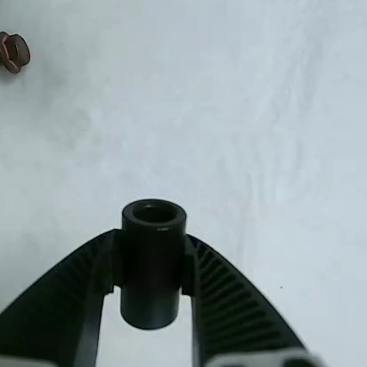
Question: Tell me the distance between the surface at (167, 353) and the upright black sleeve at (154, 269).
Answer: 152 millimeters

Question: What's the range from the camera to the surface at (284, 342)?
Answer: 85 millimeters

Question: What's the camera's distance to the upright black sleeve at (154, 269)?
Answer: 129 millimeters

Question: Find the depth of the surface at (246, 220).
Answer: 238 millimeters

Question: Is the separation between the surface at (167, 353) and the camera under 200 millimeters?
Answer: nope

